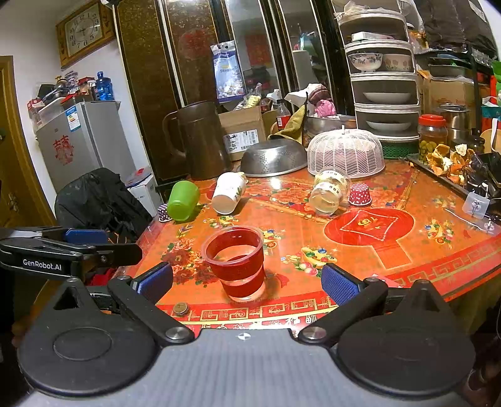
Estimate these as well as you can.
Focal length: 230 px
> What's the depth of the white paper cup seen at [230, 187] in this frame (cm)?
About 48.6 centimeters.
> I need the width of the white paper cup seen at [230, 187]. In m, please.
About 0.057 meters.
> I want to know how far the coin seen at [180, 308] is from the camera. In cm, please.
About 27.7 centimeters.
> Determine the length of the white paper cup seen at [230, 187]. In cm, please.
About 9.6 centimeters.
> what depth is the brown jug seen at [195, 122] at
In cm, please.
About 69.0 centimeters.
